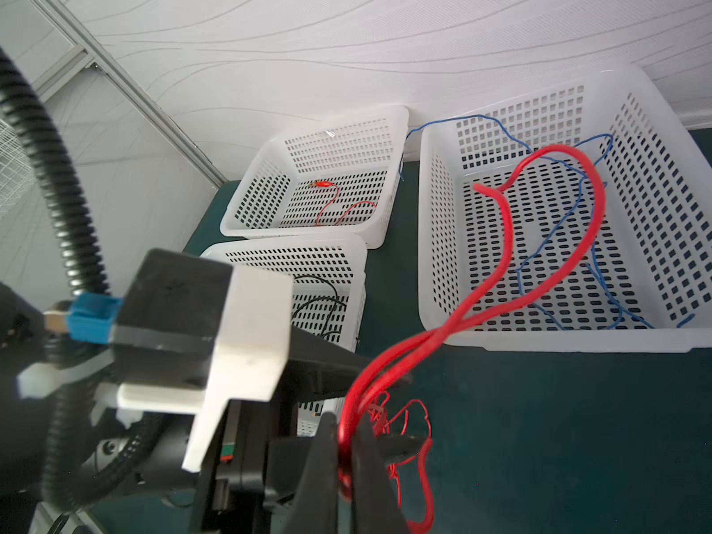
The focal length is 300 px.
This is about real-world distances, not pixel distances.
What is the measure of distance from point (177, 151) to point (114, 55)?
22.7 centimetres

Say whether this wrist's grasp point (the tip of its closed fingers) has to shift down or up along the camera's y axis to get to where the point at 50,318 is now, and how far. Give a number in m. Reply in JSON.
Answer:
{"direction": "up", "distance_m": 0.034}

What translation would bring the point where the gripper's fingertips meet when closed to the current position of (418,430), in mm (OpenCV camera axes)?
(79, 137, 276)

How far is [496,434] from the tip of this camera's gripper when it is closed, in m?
0.316

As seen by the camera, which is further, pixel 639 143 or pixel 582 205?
pixel 582 205

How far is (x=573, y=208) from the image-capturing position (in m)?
0.418

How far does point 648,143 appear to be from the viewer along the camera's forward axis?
0.344 meters

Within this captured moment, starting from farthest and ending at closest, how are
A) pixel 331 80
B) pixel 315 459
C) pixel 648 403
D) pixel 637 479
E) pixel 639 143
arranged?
pixel 331 80, pixel 639 143, pixel 648 403, pixel 637 479, pixel 315 459

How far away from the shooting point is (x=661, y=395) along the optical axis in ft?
1.000

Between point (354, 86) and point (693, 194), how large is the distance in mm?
462

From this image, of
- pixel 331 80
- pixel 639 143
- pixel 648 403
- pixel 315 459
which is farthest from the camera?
pixel 331 80

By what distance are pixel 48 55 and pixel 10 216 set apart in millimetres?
313

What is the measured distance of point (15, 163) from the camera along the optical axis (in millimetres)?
527

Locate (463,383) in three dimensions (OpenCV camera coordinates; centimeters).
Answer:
(13.0, 13.3, 37.7)

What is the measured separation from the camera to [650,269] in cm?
34.2

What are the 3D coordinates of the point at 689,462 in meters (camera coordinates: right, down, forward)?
(0.289, 0.159, 0.278)

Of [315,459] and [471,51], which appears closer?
[315,459]

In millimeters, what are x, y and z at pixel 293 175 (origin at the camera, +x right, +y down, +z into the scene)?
(-152, -209, 719)

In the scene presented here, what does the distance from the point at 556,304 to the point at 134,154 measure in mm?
908

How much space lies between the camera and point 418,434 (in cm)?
37.0

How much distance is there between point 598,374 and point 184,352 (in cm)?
40.2

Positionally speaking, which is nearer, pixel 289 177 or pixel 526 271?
pixel 526 271

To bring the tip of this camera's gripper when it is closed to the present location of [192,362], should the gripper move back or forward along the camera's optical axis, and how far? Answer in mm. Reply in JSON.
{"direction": "back", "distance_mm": 17}

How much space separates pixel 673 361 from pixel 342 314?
0.378m

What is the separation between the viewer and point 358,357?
0.176m

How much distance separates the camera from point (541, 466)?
314mm

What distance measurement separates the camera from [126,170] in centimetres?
69.6
